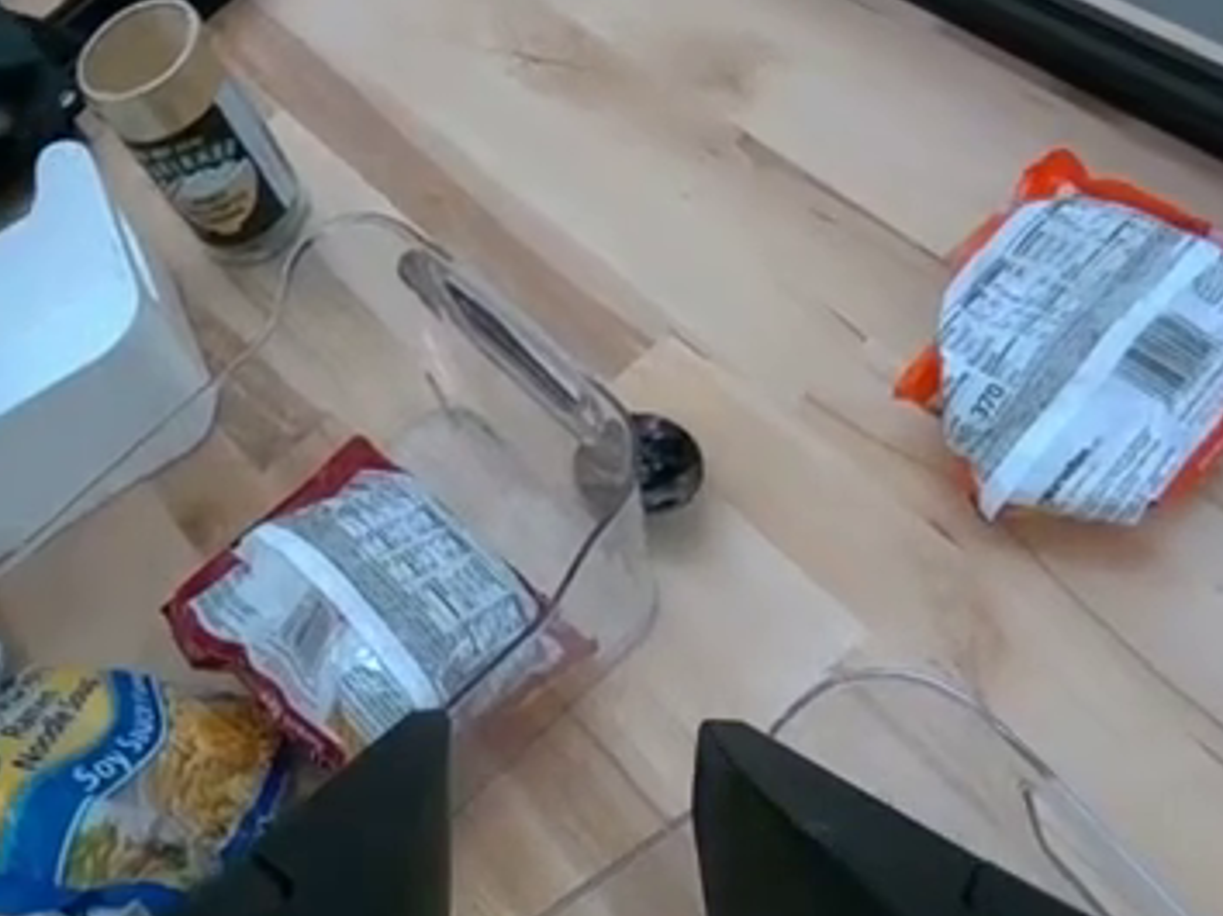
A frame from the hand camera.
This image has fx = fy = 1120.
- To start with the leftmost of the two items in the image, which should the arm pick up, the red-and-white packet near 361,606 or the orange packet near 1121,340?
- the red-and-white packet
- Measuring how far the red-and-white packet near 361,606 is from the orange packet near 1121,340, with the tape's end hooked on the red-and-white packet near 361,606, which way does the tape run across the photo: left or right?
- right
